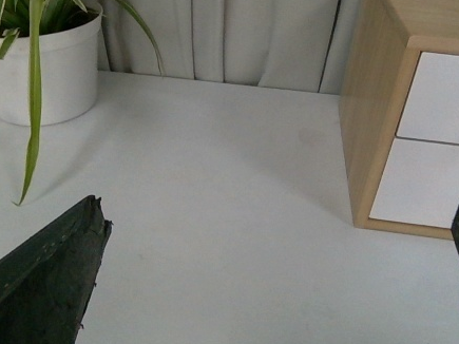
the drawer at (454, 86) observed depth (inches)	13
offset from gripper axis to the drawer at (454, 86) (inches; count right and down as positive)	(7, 3)
